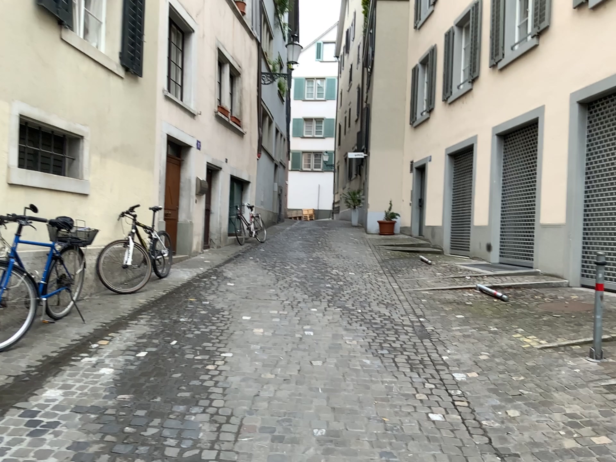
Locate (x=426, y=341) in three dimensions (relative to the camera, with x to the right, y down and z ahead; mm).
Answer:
(1128, 1013, 4703)

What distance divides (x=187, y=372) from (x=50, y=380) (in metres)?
0.91

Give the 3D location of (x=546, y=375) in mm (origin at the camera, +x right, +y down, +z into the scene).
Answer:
(1800, 1067, 3793)

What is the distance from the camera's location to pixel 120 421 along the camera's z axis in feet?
9.59

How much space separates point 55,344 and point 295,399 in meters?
2.16

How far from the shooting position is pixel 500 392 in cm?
353

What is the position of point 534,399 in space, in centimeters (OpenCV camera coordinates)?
(153, 111, 340)

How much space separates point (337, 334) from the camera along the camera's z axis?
489cm

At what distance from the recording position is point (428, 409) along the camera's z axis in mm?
3262

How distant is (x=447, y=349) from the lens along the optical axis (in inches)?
177

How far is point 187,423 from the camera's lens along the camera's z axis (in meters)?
2.93

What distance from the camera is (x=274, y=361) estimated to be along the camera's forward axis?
13.3 ft

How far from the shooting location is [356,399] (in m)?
3.37

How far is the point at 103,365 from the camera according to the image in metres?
3.78
